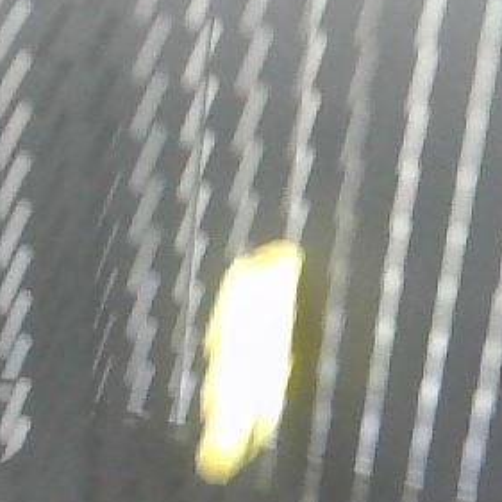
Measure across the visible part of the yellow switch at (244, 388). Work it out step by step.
True size ≈ 7.8 cm
Edges: (235, 475), (260, 247)
Size in the image = √((260 − 235)² + (475 − 247)²) = 229 px
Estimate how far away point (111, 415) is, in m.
0.308
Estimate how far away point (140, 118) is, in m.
0.275
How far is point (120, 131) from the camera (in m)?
0.278
